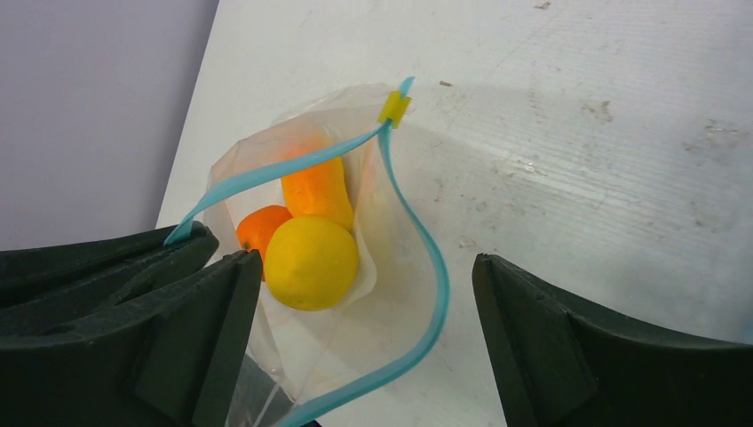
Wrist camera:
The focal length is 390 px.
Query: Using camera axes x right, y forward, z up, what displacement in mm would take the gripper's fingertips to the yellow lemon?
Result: (-45, 152, -10)
